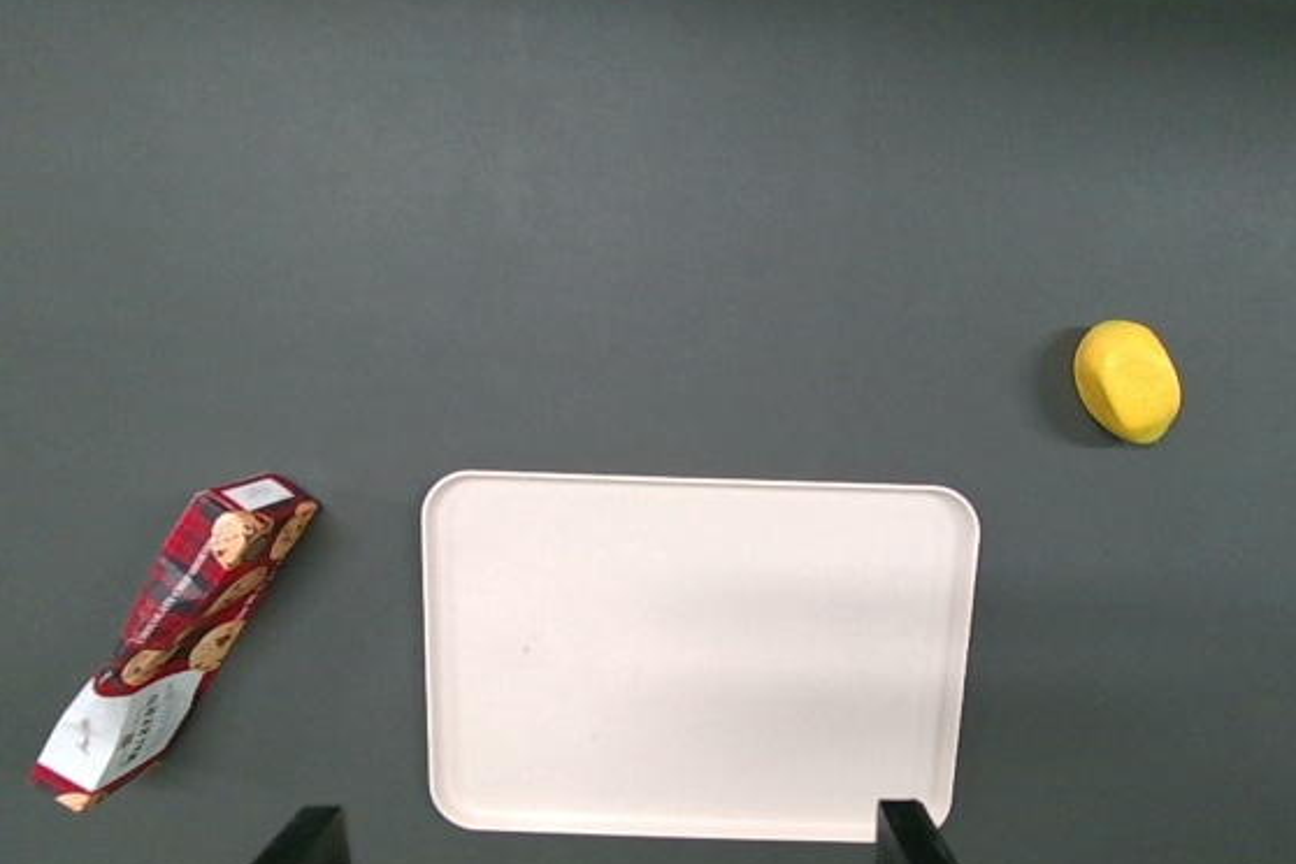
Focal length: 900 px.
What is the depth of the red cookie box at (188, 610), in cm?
55.3
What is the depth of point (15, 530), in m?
0.621
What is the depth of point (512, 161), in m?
0.572
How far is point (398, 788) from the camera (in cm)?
65.4
